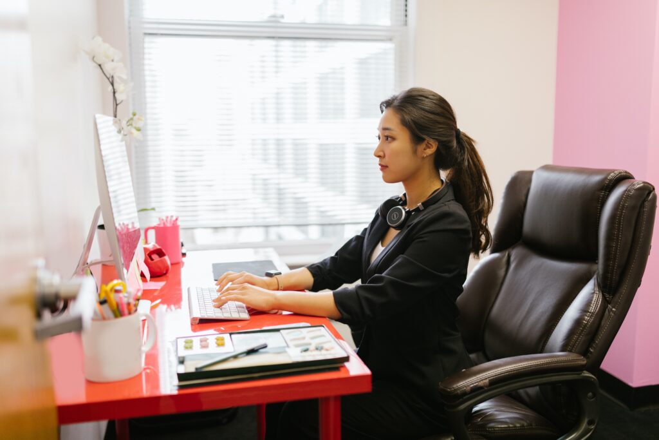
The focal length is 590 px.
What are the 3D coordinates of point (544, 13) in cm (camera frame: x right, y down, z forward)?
(111, -106, 303)

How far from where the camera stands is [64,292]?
694 mm

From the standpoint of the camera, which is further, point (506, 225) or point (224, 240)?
point (224, 240)

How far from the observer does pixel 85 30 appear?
7.27ft

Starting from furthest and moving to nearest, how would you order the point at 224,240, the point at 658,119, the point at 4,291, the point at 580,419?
1. the point at 224,240
2. the point at 658,119
3. the point at 580,419
4. the point at 4,291

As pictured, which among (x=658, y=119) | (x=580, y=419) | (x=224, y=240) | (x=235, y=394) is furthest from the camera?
(x=224, y=240)

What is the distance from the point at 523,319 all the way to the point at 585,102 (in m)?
1.70

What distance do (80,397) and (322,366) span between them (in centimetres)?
43

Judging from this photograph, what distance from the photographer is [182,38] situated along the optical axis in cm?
277

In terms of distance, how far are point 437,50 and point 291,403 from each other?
2.08 metres

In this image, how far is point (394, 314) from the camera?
1515mm

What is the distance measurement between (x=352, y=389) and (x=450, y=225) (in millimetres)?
574

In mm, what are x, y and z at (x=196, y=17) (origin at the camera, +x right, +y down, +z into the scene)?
(-625, -954, 2770)

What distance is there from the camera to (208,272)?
202cm

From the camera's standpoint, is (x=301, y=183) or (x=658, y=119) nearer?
(x=658, y=119)

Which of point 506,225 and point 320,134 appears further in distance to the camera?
point 320,134

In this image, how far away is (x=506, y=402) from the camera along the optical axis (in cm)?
151

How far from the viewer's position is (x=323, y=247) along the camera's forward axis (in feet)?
9.90

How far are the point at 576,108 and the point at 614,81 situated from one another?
287 millimetres

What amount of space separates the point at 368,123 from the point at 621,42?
3.95ft

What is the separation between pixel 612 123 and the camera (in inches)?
105

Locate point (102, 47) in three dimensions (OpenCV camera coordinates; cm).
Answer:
(-80, -60, 206)

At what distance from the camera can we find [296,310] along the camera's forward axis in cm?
145
